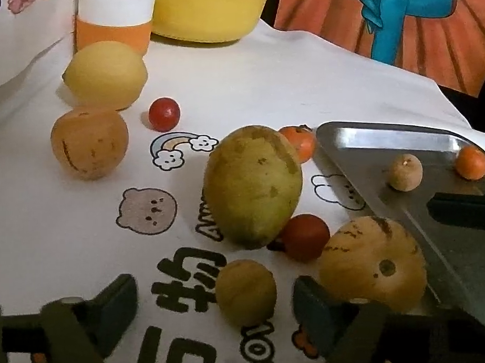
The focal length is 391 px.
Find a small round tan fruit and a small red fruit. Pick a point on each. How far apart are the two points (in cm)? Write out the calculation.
Small round tan fruit: pixel (246, 292), depth ≈ 15.7 cm
Small red fruit: pixel (306, 237), depth ≈ 19.6 cm
Difference across the image ≈ 3.9 cm
Depth difference = 19.6 - 15.7 = 3.9 cm
Straight-line distance = sqrt(difference across the image^2 + depth difference^2) = sqrt(3.9^2 + 3.9^2) = 5.5 cm
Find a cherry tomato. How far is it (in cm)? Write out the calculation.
Pixel: (165, 113)
Edge pixels: (164, 97), (164, 133)
Size in pixels = 133 - 97 = 36 px
Actual size ≈ 2.6 cm
Depth = focal length * actual size / size in pixels = 391 * 2.6 / 36 = 28.2 cm
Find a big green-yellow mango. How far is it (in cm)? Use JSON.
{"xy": [252, 186], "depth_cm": 18.1}
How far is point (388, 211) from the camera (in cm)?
24.8
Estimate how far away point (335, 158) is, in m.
0.275
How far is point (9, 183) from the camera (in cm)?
21.1
